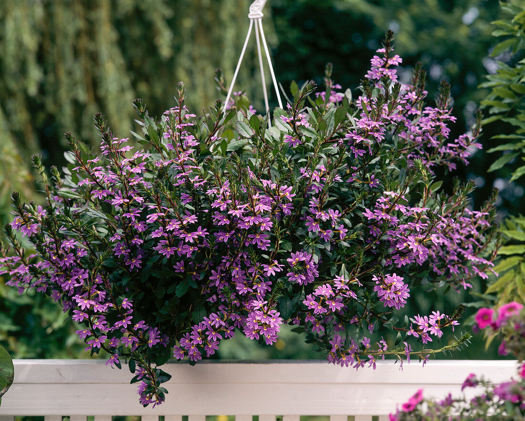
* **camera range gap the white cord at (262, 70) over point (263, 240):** 212 mm
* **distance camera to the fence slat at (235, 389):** 1005 mm
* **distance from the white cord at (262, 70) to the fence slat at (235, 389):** 534 mm
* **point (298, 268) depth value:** 855 mm
